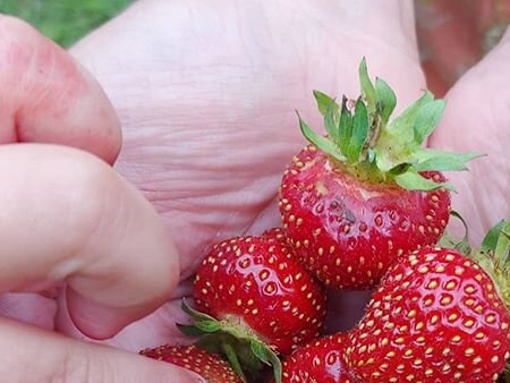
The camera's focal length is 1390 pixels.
the green calyx at pixel (383, 135) z distance from camera (centimetres): 24.7
estimated width of the strawberry at pixel (367, 187) (centimetres): 2.9
the green calyx at pixel (383, 135) → the strawberry at pixel (367, 187) length (centimetres): 1.0
